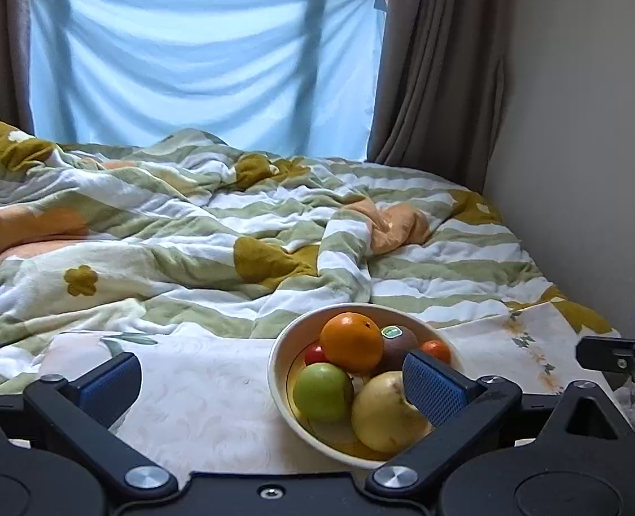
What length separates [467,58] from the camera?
126.7 cm

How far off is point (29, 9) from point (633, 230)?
180.1 centimetres

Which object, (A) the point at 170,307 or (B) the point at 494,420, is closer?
(B) the point at 494,420

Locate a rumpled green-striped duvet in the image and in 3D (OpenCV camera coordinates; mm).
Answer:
(158, 250), at (-294, -13, 747)

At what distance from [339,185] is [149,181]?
501 mm

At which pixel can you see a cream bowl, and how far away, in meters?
[280,375], 0.364 meters

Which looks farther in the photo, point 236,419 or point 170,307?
point 170,307

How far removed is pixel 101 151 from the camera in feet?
3.84

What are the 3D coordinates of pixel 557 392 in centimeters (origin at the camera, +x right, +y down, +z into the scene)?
(27.9, 15.0, 40.8)

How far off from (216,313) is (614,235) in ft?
3.08

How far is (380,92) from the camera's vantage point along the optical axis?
136.9 cm

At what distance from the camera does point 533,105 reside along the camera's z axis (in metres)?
1.13

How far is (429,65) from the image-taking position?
4.141 feet

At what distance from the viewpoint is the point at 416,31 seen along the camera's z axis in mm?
1217

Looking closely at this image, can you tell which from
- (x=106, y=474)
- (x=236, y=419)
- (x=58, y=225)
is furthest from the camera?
(x=58, y=225)

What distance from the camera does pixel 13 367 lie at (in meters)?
0.51

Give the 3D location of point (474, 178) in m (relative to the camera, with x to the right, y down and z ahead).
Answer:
(0.582, -0.290, 1.455)

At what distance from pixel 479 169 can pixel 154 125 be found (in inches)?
46.46

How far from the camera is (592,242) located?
36.76 inches
